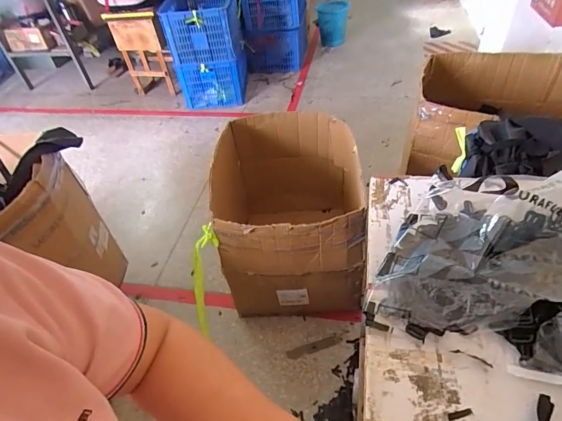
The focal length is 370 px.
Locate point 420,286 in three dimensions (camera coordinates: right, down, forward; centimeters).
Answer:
(19.0, 10.4, 49.2)

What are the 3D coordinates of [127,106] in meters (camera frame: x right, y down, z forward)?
(-1.010, -0.689, 2.480)

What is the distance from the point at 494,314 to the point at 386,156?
1627 mm

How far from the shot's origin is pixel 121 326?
12.02 inches

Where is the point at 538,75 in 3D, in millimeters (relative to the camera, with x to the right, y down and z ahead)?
(980, -513, 1375)

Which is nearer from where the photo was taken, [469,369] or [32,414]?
[32,414]

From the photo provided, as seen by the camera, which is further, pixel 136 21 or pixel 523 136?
pixel 136 21

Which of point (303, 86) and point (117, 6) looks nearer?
point (117, 6)

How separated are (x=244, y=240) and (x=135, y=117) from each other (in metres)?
1.781

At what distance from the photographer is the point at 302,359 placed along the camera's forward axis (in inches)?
48.00

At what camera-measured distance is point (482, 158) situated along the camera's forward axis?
90.6 centimetres

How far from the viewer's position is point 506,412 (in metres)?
0.410

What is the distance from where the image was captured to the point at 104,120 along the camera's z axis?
244.9cm

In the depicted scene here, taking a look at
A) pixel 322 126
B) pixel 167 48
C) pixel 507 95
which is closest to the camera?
pixel 322 126

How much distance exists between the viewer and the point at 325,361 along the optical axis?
47.46 inches

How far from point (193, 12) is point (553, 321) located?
2.081 metres

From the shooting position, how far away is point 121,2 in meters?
2.046

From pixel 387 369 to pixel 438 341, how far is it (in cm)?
7.8

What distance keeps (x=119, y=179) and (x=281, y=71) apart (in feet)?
4.535

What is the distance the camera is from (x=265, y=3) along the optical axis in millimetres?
2303

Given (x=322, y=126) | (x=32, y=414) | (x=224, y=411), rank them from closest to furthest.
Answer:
(x=32, y=414) < (x=224, y=411) < (x=322, y=126)

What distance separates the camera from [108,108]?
2475 millimetres

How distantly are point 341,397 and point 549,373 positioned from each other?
0.804m
